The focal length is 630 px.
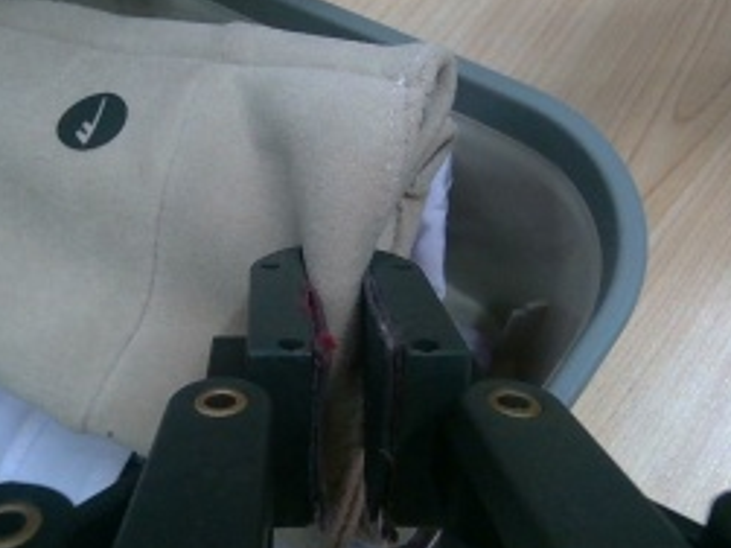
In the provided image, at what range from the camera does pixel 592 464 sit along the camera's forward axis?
6.4 centimetres

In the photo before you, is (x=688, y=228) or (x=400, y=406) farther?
(x=688, y=228)

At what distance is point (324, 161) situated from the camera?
11.0 cm

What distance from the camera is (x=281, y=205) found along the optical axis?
0.382 feet

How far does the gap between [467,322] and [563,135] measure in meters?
0.079

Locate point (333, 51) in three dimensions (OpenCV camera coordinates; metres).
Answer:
(-0.007, -0.044, 0.126)

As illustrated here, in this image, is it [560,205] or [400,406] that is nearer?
[400,406]

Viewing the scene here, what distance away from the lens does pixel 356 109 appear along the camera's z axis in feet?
0.373

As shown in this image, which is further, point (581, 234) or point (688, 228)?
point (688, 228)

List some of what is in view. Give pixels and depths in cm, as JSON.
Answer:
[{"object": "round black logo", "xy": [91, 120], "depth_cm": 13.7}]

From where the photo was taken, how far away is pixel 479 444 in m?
0.068

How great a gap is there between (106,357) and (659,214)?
180 millimetres

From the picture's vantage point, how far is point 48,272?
0.424ft

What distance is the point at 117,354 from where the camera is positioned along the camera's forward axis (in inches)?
4.81

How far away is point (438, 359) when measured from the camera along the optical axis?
3.02 inches

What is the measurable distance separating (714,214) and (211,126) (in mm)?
169

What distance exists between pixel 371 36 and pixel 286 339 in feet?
0.275

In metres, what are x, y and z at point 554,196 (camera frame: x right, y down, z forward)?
(0.040, -0.016, 0.142)
